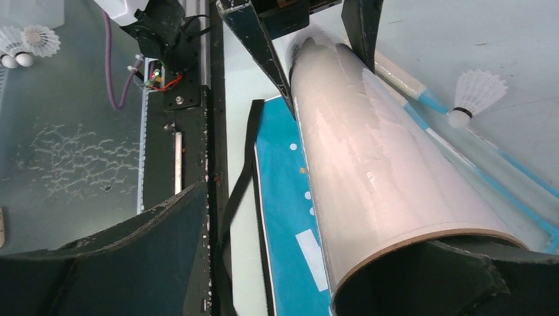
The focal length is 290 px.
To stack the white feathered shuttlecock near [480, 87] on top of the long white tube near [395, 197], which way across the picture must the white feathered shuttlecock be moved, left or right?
Left.
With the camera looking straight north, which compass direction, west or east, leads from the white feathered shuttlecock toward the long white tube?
West.
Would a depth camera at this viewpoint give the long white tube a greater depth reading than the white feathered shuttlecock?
No.
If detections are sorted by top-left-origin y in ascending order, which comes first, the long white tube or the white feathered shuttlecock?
The white feathered shuttlecock.
